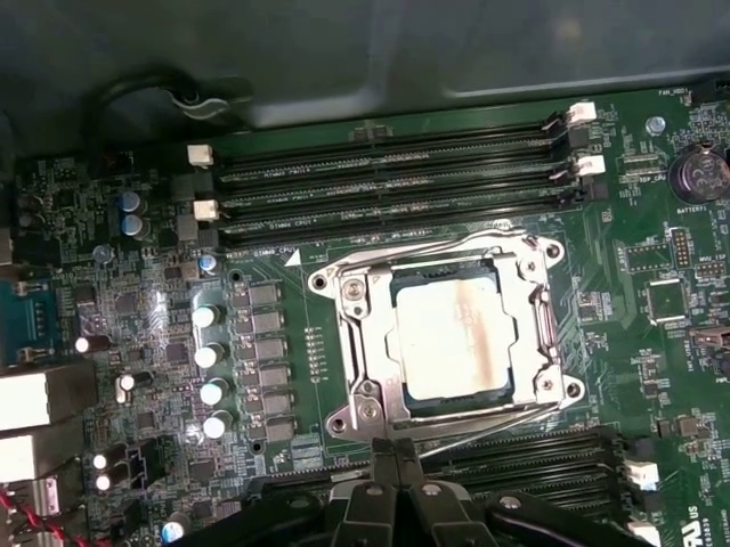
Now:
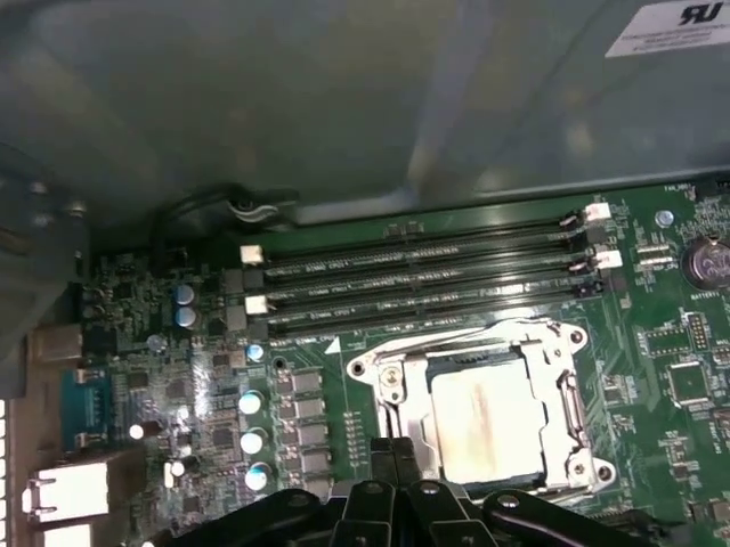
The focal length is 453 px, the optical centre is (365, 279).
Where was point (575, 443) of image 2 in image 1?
[545, 360]
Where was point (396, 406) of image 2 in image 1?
[359, 321]
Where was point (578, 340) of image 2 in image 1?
[555, 254]
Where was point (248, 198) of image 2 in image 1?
[193, 89]
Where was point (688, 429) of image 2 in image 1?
[662, 346]
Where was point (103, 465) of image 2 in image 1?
[41, 376]
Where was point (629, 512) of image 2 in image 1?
[595, 428]
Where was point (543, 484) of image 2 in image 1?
[510, 401]
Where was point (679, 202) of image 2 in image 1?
[673, 108]
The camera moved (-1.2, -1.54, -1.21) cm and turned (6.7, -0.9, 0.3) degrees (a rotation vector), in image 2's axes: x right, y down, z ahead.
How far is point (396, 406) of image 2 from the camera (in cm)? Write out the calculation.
Match in image 1: (359, 321)
Lens distortion: small
With the camera's turn undone = (359, 321) rotated by (-6.7, 0.9, -0.3) degrees = (366, 375)
Parallax in y = 375 - 406 = -31 px
Pixels from centre = 375 - 279 = 96 px
Depth = (focal length * move down - pixels from centre * move ahead) / parallax = (453 * (-1.54) - 96 * (-1.21)) / (-31) = (-697.62 - (-116.16)) / (-31) = -581.46 / (-31) = 18.8 cm
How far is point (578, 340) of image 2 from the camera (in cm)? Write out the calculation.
Match in image 1: (555, 254)
Lens distortion: small
With the camera's turn undone = (555, 254) rotated by (-6.7, 0.9, -0.3) degrees = (563, 306)
Parallax in y = 306 - 340 = -34 px
Pixels from centre = 306 - 279 = 27 px
Depth = (focal length * move down - pixels from centre * move ahead) / parallax = (453 * (-1.54) - 27 * (-1.21)) / (-34) = (-697.62 - (-32.67)) / (-34) = -664.95 / (-34) = 19.6 cm
